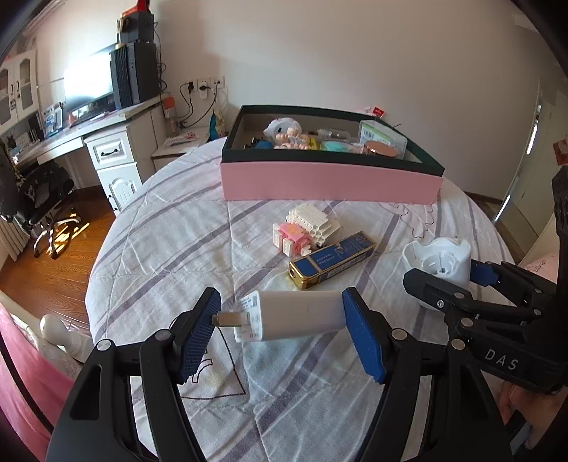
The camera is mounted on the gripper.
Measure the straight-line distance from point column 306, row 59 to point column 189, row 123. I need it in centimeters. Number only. 85.1
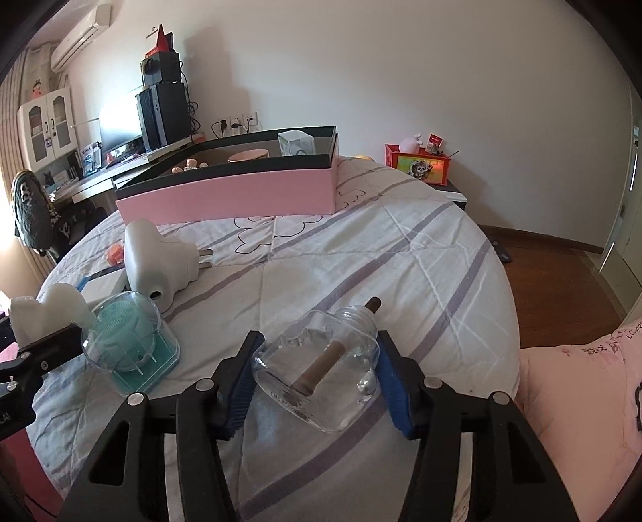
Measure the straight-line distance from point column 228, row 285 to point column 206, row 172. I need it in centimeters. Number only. 13.2
